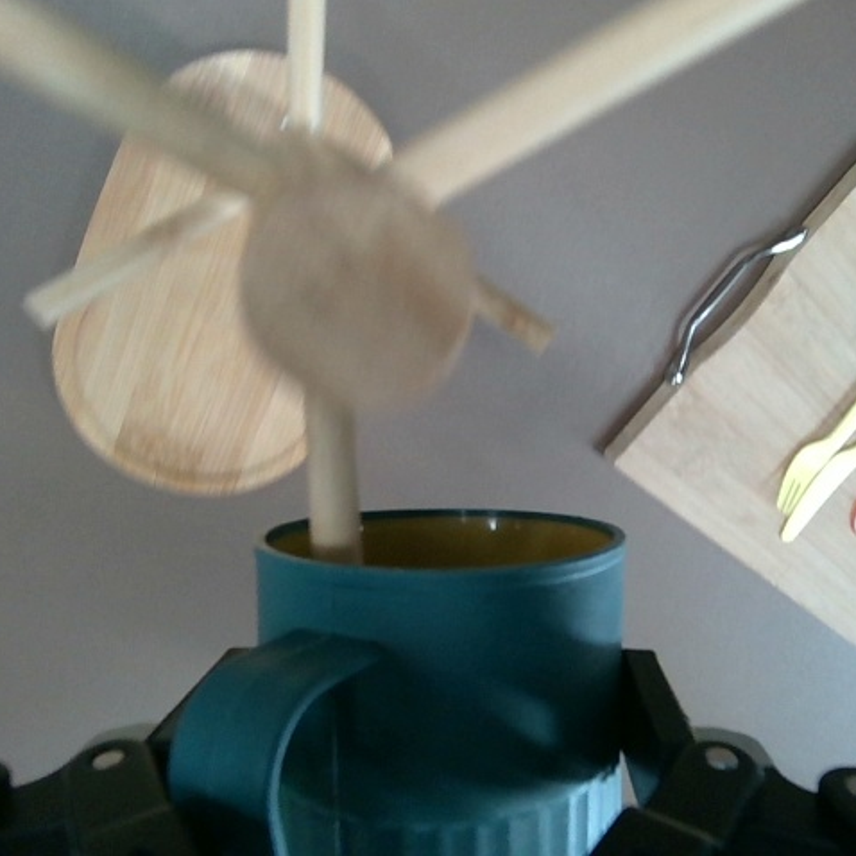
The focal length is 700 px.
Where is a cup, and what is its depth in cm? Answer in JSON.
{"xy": [419, 708], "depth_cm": 11.0}
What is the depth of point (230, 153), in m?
0.103
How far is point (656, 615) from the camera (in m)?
0.521
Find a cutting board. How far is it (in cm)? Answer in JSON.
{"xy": [711, 445], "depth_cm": 44.5}
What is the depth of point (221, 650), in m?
0.429
